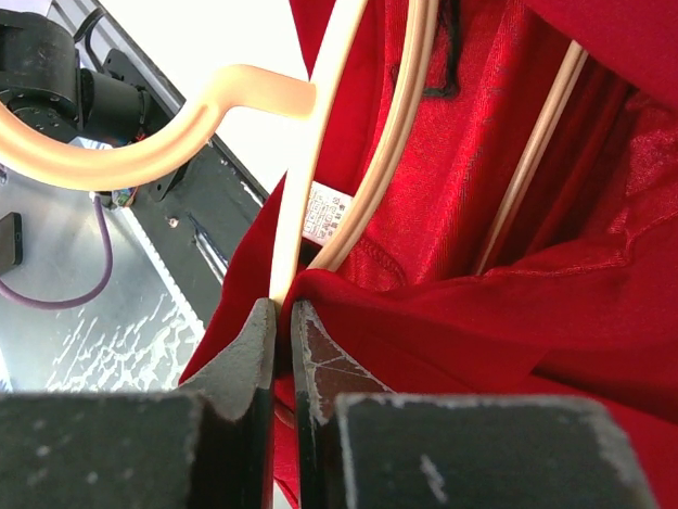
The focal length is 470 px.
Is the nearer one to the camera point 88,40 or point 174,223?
point 174,223

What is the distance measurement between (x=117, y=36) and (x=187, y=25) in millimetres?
125

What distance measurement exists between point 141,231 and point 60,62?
16.4 cm

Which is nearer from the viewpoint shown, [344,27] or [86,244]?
[344,27]

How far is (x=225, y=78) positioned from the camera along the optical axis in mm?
104

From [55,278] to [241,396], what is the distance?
573 mm

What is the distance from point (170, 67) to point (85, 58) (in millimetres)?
172

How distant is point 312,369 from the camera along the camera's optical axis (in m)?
0.088

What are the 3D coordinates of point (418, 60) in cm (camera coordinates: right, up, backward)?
(2.1, 5.3, -13.2)

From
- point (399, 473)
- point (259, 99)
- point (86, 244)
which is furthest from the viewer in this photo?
point (86, 244)

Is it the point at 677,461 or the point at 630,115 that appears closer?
the point at 677,461

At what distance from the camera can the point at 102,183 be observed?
3.85 inches

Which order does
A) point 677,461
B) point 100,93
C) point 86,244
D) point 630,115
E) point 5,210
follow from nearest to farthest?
point 677,461
point 630,115
point 100,93
point 86,244
point 5,210

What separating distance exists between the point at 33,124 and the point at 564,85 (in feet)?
1.225

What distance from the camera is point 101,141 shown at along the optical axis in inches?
16.94

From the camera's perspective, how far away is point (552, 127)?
218 millimetres

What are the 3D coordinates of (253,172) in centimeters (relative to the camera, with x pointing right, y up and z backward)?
(-6.9, 6.6, -37.2)

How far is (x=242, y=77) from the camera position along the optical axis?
4.13 inches

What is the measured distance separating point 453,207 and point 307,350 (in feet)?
0.509

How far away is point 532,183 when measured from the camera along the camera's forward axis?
23.1 cm

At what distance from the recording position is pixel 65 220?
0.537 m

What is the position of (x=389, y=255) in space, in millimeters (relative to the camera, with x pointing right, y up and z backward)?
(27, -1, -258)

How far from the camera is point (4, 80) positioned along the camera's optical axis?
0.322 m
